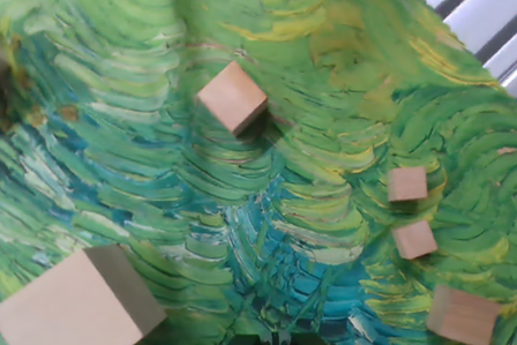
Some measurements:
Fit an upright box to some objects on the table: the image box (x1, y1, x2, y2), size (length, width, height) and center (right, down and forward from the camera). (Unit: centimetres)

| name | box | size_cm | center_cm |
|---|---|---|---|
| wooden cube | [388, 166, 428, 202] | [2.2, 2.0, 1.9] | [9.3, 0.8, 32.5] |

